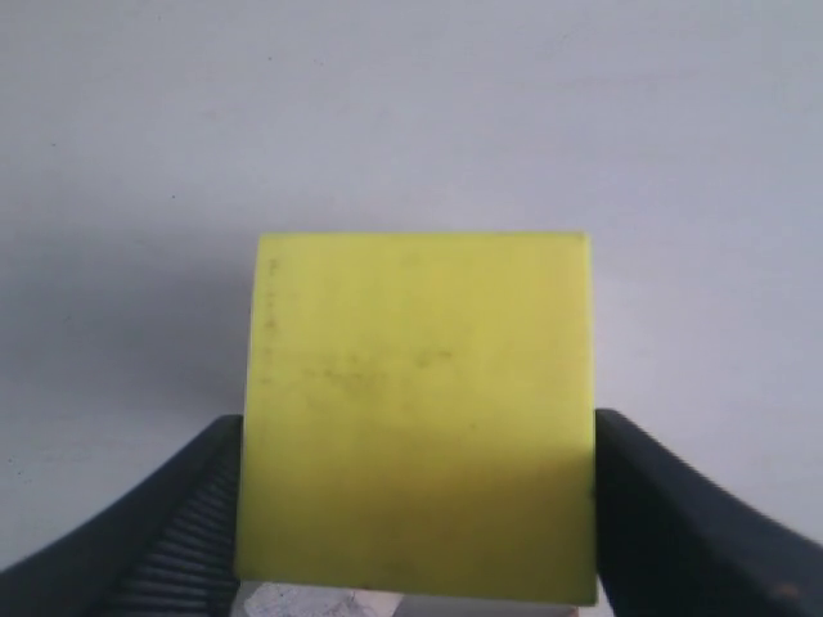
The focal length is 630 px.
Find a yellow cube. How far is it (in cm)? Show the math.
Position in the image: (418, 450)
Opposite edges: (416, 234), (416, 591)
Size in pixels = 591 - 234 = 357 px
Real size ≈ 5.4 cm
Distance = focal length · real size / size in pixels = 630 · 5.4 / 357 = 9.5 cm
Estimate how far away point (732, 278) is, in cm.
23.9
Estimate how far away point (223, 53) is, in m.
0.300
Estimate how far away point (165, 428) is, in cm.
28.9
